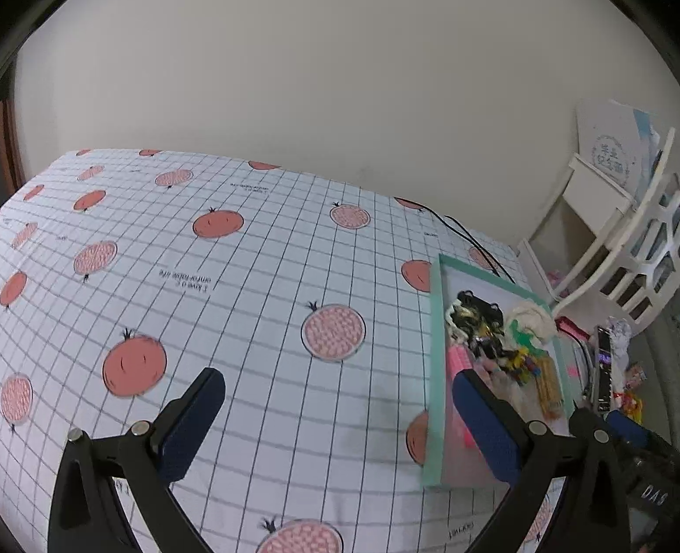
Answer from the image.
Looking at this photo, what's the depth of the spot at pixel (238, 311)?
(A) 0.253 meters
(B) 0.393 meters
A
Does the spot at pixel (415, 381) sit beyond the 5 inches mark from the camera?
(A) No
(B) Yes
B
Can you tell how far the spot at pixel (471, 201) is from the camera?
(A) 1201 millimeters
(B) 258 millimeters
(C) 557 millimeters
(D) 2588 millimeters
C
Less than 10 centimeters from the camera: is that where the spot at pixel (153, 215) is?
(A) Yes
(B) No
B
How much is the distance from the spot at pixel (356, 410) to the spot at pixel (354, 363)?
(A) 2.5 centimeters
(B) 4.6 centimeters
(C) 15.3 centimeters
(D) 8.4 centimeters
B
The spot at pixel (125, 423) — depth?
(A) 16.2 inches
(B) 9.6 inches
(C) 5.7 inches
C
